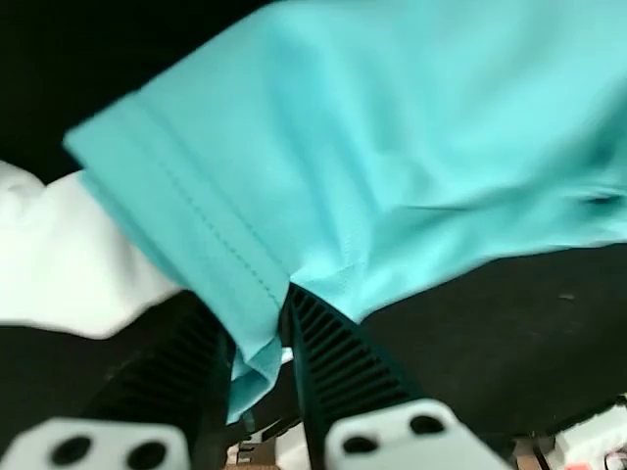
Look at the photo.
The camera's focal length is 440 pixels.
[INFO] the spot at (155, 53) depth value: 6.3 inches
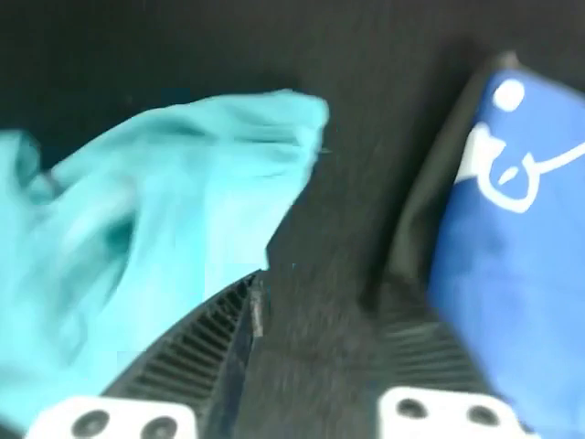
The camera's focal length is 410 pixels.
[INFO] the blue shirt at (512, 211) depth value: 6.9 inches
